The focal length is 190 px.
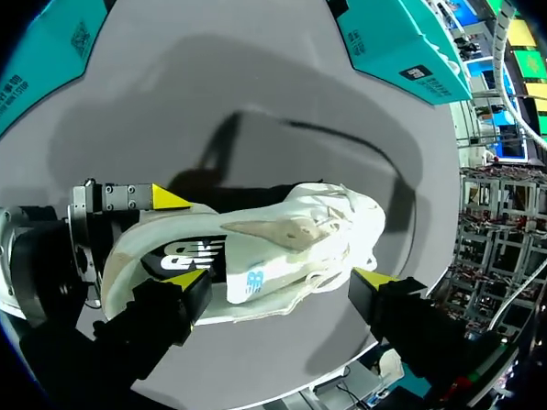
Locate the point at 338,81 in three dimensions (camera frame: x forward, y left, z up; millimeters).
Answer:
(234, -94, 184)

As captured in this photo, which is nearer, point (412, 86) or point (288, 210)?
point (288, 210)

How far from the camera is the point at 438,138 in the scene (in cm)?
38.0

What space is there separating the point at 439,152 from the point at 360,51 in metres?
0.383

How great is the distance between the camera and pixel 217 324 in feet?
0.673

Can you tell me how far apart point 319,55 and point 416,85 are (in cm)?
23.4

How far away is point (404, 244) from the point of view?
335 mm

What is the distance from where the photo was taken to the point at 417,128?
325 mm

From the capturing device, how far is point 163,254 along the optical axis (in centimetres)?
14.0

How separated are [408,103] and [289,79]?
11.98 inches

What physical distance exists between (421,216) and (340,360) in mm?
385

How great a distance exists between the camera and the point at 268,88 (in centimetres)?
20.0

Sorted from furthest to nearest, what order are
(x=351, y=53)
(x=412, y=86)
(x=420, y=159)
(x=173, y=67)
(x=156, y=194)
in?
(x=420, y=159) → (x=412, y=86) → (x=351, y=53) → (x=173, y=67) → (x=156, y=194)

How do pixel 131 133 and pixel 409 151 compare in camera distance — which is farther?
pixel 409 151

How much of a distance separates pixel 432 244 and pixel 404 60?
18.97 inches

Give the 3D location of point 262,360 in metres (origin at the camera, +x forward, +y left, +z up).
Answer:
(0.236, 0.021, -0.249)

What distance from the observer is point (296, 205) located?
15.2cm

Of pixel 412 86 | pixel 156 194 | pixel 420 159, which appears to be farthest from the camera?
pixel 420 159

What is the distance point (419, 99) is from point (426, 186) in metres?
0.224

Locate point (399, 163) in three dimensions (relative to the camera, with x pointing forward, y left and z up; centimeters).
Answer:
(30.1, -23.4, 7.6)

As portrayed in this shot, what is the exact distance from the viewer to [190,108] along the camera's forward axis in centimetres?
17.3

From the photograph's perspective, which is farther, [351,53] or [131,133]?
[351,53]

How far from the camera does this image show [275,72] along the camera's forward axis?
0.201m
